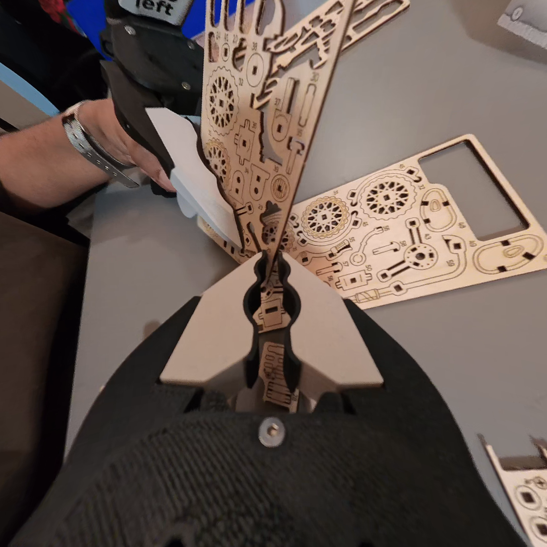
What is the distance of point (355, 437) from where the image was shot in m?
0.049

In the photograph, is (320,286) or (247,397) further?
(247,397)

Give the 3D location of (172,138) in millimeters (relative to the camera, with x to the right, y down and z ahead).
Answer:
(-64, -85, 144)

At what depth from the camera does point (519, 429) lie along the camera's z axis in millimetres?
96

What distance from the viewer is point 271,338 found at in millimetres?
154

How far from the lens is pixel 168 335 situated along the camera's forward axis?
77 millimetres

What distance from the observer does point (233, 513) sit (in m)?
0.040

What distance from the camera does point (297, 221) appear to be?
172 mm

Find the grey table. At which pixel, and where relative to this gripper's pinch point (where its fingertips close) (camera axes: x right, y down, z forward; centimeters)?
[429, 97], offset (11.1, -11.0, 1.0)

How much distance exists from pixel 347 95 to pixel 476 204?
0.140 meters

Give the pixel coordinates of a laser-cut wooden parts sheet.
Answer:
(254, 97)

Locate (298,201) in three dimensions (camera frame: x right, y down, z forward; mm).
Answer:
(19, -56, 180)

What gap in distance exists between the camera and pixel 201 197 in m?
0.147

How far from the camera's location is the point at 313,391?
7.2cm

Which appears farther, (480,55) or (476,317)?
(480,55)

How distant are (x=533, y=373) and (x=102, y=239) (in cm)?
38.6

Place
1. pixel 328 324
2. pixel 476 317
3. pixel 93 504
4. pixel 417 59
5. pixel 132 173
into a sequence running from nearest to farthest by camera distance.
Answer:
pixel 93 504 < pixel 328 324 < pixel 476 317 < pixel 417 59 < pixel 132 173

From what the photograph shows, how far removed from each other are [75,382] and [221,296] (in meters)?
0.231

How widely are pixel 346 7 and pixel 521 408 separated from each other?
168mm
